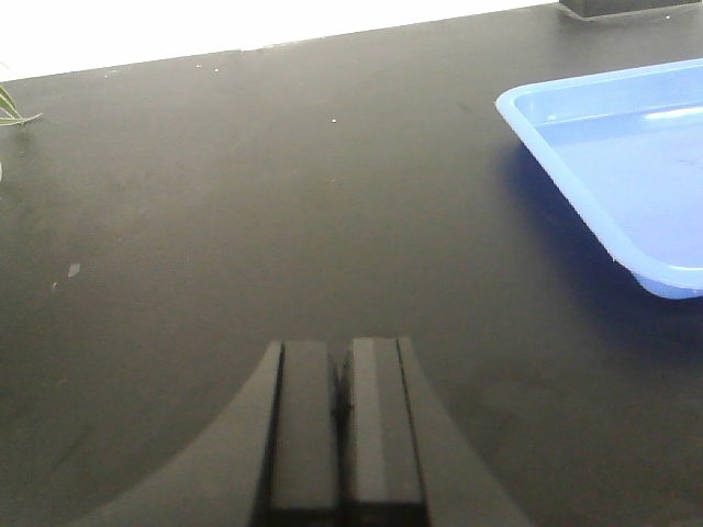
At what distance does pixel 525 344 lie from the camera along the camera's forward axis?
265mm

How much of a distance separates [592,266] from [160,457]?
9.53 inches

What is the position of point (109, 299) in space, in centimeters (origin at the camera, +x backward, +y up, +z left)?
(-33.8, -3.7, 14.2)

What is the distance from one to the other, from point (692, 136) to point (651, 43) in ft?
0.761

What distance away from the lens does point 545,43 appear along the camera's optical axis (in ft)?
2.001

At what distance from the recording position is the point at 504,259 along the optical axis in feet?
1.041

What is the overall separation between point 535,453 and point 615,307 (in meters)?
0.098

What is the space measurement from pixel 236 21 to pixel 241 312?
1.874 ft

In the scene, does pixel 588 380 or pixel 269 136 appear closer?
pixel 588 380

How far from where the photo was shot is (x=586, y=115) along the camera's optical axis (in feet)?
1.451

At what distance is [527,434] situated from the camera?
0.743 ft

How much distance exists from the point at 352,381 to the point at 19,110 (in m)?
0.693

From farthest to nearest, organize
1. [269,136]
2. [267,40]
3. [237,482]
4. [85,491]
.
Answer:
1. [267,40]
2. [269,136]
3. [85,491]
4. [237,482]

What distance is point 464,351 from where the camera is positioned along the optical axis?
0.266m

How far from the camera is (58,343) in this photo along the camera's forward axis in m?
0.311

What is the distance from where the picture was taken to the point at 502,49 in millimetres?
608

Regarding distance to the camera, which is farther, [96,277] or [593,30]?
[593,30]

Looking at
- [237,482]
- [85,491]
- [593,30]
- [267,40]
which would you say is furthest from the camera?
[267,40]

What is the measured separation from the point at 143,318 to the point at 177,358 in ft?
0.144

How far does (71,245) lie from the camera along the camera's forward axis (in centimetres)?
39.3

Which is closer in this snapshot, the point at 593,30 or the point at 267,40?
the point at 593,30

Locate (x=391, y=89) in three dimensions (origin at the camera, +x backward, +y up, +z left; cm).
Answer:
(-55.5, 15.4, -5.5)

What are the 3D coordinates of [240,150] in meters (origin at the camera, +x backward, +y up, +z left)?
(-0.486, 0.080, 0.088)
